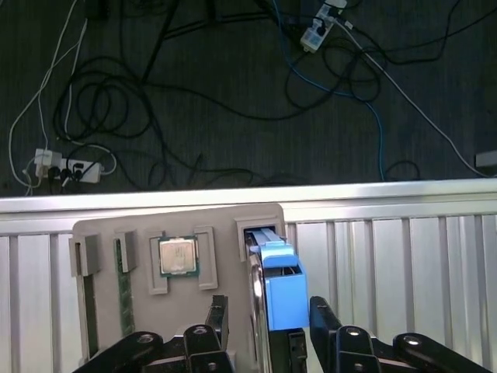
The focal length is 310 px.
Give me the width of the processor chip located at (x=176, y=250), please. In centimetres, please. A rough figure will do. Leave out the unit. Answer: 3
Camera-to-processor chip located at (x=176, y=250) range (centimetres)? A rough figure will do. Leave out the unit. Answer: 29
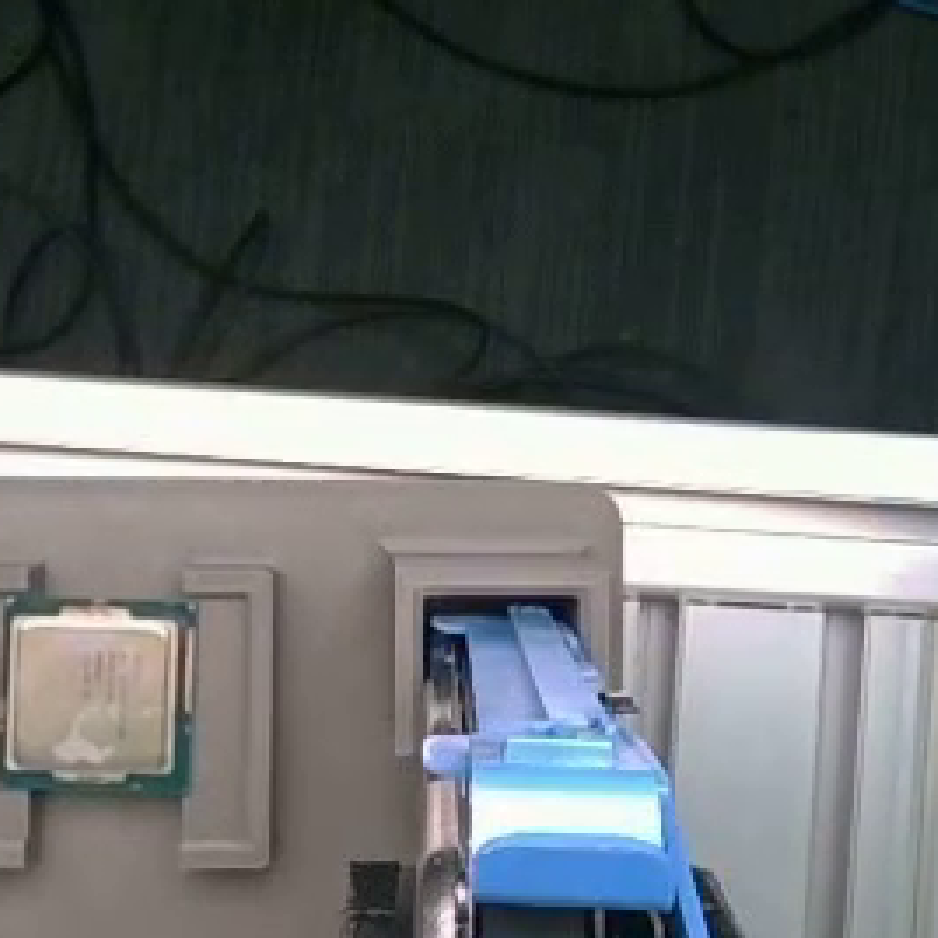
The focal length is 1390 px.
Camera-to-processor chip located at (x=96, y=666) range (centimetres)? A rough figure will do. Leave out the unit. Answer: 27
